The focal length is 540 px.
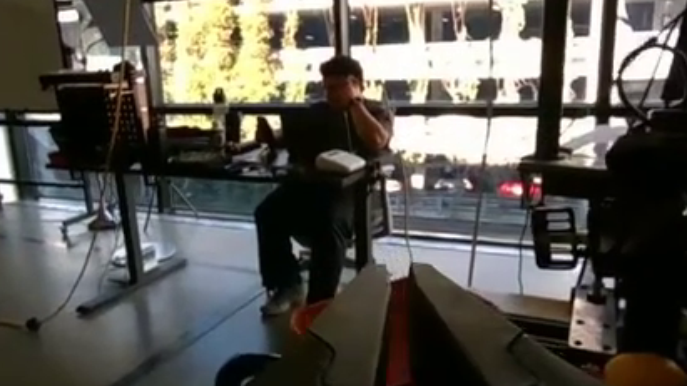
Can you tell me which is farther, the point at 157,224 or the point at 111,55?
the point at 157,224

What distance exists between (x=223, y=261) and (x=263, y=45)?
1.373m

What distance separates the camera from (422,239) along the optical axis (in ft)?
11.051

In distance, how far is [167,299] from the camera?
2.861m

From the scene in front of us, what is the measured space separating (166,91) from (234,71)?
1.862ft

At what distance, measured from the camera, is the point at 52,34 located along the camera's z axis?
3678 millimetres

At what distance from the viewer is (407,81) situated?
10.419 ft

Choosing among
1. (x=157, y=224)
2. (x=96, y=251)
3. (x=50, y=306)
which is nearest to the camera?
(x=50, y=306)

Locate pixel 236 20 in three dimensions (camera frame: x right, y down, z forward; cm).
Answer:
(-67.8, -109.1, 343.6)

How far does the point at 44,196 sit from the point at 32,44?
1.360 meters

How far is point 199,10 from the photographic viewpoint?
3.509m

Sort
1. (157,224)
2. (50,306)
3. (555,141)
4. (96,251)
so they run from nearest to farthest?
(555,141) < (50,306) < (96,251) < (157,224)

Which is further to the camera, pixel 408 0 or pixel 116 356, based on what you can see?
pixel 408 0

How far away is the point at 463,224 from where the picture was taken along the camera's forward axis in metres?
3.254

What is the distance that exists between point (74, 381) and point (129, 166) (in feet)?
2.981

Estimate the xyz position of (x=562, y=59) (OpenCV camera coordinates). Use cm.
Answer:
(40.7, -24.8, 99.7)

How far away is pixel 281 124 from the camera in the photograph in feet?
8.333

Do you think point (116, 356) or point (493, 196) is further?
point (493, 196)

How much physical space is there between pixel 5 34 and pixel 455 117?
319.3 cm

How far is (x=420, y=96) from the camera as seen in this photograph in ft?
10.405

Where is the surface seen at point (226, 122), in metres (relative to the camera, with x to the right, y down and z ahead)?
(-0.624, -0.374, 2.900)

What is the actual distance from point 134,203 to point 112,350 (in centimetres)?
93.4

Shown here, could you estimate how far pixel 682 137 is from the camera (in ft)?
1.534
